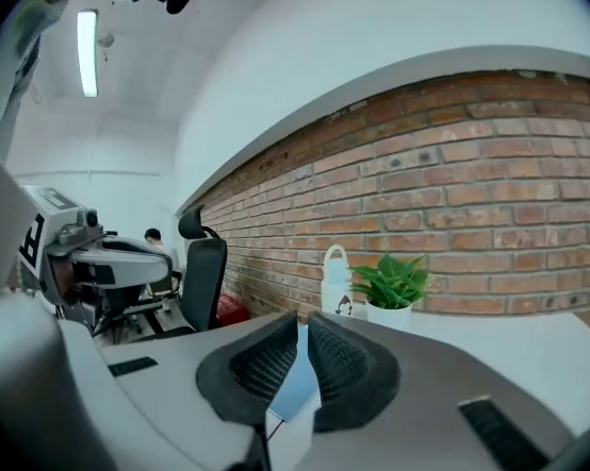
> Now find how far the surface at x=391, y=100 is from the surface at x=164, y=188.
326.1 cm
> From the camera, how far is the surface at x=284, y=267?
77.0 cm
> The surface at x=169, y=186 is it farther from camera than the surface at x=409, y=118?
yes
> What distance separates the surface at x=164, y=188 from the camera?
232.5 cm
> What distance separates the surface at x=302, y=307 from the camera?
70.9 cm
